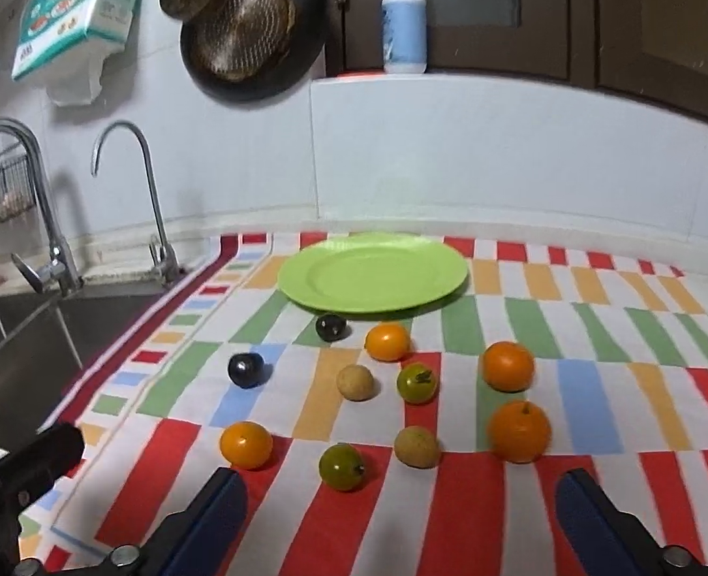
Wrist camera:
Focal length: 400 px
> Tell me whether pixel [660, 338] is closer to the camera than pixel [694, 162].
Yes.
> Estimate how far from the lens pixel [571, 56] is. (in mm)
Roughly 470 mm.
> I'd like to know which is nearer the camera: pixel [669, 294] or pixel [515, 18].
Pixel [669, 294].
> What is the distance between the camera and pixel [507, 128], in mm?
Roughly 489 mm.
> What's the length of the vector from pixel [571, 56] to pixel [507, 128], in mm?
Roughly 181 mm.
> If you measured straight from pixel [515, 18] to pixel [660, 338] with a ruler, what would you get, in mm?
Roughly 493 mm.
